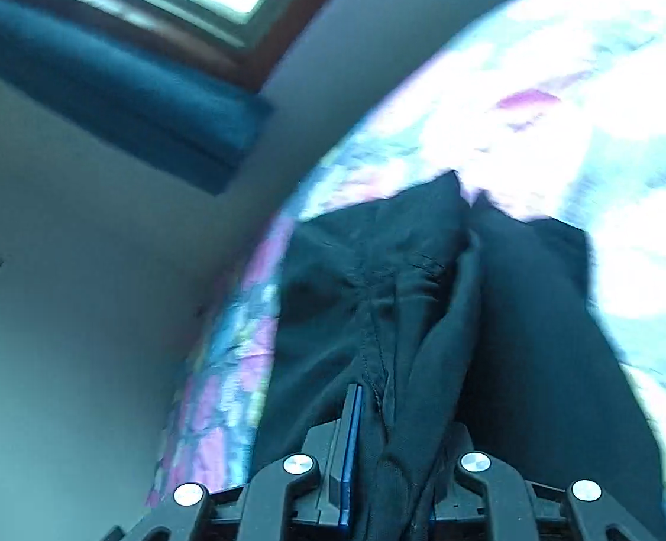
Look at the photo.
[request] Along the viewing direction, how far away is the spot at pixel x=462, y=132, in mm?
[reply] Approx. 322 mm
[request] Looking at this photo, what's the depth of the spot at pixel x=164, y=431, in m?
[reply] Approx. 1.040 m
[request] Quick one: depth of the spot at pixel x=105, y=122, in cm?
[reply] Approx. 72.7 cm
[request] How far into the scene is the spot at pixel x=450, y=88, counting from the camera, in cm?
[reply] Approx. 37.9 cm
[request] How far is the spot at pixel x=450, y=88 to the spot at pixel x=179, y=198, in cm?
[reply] Approx. 97.5 cm
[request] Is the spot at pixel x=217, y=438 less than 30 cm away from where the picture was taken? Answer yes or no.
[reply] No
